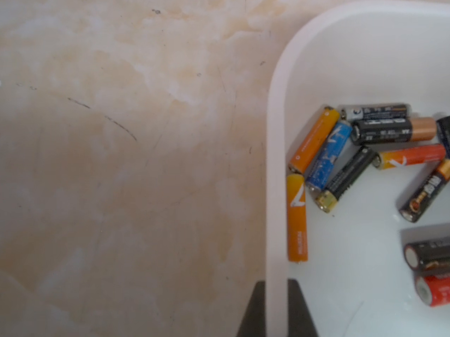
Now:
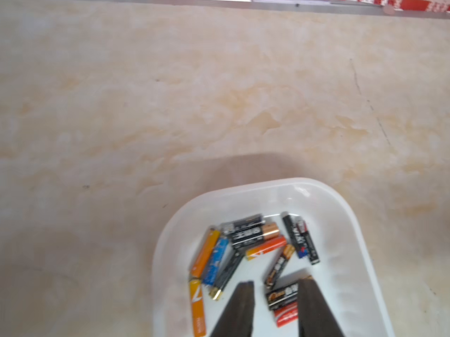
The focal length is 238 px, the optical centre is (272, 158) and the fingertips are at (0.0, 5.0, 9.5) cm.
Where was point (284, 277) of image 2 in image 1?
[435, 223]
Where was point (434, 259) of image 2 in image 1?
out of view
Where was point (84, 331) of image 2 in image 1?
[139, 204]
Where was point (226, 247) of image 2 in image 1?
[347, 140]
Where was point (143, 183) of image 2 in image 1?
[234, 25]
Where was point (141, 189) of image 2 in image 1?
[231, 32]
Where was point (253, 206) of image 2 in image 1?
[396, 86]
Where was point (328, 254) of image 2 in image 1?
out of view
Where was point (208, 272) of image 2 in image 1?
[318, 168]
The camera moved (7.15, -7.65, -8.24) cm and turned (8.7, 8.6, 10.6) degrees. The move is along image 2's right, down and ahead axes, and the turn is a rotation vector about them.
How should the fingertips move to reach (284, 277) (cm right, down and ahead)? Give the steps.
Match in image 1: (435, 223)
Lens distortion: small
With the camera's turn undone = (435, 223) rotated by (-8.7, -8.6, -10.6) degrees = (404, 229)
Disparity in x = 404 − 284 = 120 px
Pixels from centre = 404 − 272 = 132 px
Depth = (focal length × move right − pixels from centre × move ahead) ÷ disparity = (238 × 7.15 − 132 × (-8.24)) ÷ 120 = (1701.7 − (-1087.68)) ÷ 120 = 2789.38 ÷ 120 = 23.2 cm
Right of the camera ≈ 1.1 cm
Down from the camera ≈ 11.0 cm
From the fingertips = (right, down, depth) − fingertips = (1.1, 11.0, 23.2) − (0.0, 5.0, 9.5) = (1.1, 6.0, 13.7) cm
Would the fingertips close on that exact spot? no
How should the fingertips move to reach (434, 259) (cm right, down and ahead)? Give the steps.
Match in image 1: out of view, so can't triangulate
Depth ≈ 27.6 cm
Right of the camera ≈ 18.8 cm
Down from the camera ≈ 11.0 cm
From the fingertips = (right, down, depth) − fingertips = (18.8, 11.0, 27.6) − (0.0, 5.0, 9.5) = (18.8, 6.0, 18.1) cm
Would the fingertips close on that exact spot? no
